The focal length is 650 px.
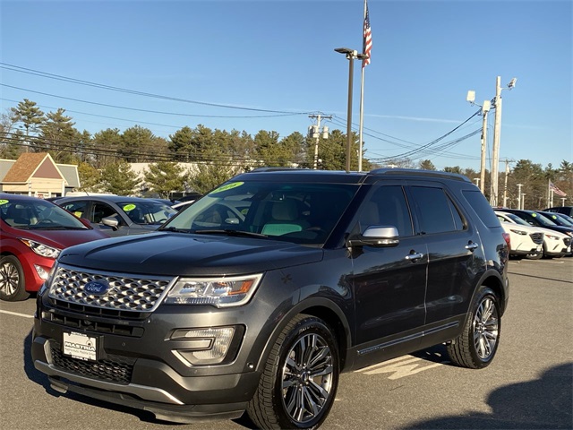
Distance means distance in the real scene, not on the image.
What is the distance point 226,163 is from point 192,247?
209 feet

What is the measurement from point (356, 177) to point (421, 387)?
1.98m

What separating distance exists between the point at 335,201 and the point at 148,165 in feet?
224

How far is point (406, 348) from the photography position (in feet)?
17.9

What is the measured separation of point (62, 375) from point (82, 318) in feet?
1.42

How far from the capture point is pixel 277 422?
13.9ft

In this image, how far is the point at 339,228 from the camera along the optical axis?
4.98 m

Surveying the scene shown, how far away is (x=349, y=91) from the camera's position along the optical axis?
90.6 feet

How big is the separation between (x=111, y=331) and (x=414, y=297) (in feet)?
8.55

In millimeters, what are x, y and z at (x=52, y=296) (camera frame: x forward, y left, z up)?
(4426, 1600, -560)

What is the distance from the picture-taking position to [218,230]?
525 cm

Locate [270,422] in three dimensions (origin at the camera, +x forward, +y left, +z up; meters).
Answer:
(4.22, 0.10, -1.35)

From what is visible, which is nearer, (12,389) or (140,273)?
(140,273)

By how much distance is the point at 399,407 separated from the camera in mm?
5211

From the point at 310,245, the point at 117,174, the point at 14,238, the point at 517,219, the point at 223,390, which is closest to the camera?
the point at 223,390

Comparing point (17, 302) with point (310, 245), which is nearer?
point (310, 245)

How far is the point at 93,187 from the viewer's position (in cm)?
7362

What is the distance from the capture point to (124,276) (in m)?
4.10

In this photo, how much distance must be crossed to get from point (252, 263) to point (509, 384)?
3.23m

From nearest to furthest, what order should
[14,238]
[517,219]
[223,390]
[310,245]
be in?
[223,390]
[310,245]
[14,238]
[517,219]

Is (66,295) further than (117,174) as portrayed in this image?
No

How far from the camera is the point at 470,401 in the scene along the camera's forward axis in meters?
5.47

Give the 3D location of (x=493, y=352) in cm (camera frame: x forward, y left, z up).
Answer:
(685, -219, -145)
